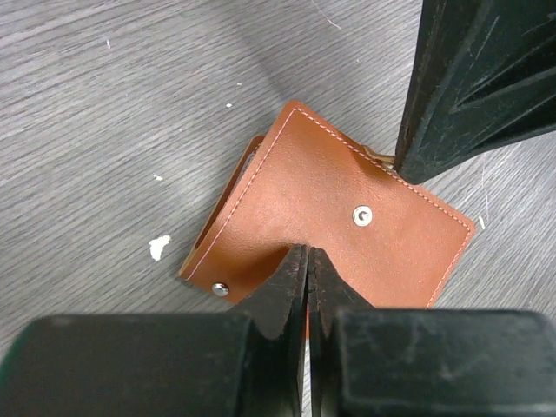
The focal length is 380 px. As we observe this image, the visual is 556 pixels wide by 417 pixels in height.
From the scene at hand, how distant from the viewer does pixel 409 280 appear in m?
0.160

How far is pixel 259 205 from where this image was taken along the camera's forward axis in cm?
14.8

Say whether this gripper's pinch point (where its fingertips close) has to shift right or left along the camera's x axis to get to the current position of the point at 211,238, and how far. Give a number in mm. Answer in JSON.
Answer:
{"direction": "left", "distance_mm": 36}

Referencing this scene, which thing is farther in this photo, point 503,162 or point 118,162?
point 503,162

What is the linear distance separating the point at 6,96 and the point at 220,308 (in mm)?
108

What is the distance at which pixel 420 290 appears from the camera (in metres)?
0.161

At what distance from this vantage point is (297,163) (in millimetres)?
150

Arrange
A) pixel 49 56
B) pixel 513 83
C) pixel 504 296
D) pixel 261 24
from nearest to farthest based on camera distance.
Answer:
pixel 513 83 < pixel 49 56 < pixel 261 24 < pixel 504 296

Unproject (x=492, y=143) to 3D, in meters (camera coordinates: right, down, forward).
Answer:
(0.074, -0.022, 0.123)

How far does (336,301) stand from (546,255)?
0.744ft

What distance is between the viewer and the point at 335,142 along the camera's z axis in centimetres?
15.3

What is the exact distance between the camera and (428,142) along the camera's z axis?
12.1 cm

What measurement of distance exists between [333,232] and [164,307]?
0.238ft

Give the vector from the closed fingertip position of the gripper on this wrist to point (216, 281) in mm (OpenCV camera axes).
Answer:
(-34, 9, -5)

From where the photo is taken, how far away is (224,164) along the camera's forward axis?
0.165 m

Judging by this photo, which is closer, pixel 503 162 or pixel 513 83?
pixel 513 83

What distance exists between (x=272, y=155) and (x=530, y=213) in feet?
0.644

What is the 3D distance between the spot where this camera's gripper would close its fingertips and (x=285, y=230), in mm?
13

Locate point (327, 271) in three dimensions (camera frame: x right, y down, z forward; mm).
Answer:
(15, 19, 112)

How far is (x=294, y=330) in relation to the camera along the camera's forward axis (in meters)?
0.080

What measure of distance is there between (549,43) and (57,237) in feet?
0.544

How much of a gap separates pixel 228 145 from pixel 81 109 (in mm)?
56

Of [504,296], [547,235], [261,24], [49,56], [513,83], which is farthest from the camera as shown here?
[547,235]

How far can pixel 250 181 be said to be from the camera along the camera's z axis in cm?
14.7

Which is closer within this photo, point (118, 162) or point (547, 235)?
point (118, 162)

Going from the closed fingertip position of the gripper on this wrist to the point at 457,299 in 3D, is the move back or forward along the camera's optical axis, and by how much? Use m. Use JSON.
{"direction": "forward", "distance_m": 0.056}

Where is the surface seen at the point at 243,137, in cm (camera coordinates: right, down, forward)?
(-1.5, -3.2, 17.0)
